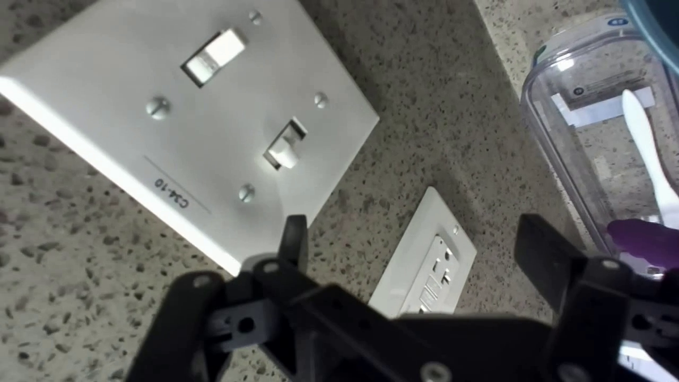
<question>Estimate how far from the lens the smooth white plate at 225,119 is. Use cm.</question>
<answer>15.5 cm.</answer>
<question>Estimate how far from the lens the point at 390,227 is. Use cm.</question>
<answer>22.4 cm.</answer>
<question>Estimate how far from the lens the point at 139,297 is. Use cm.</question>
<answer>13.5 cm.</answer>
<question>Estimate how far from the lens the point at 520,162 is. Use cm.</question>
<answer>34.2 cm.</answer>
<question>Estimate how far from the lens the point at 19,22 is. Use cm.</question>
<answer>11.6 cm.</answer>
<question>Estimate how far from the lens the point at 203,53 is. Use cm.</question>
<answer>14.8 cm.</answer>
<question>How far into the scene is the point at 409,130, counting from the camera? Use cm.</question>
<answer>23.9 cm.</answer>
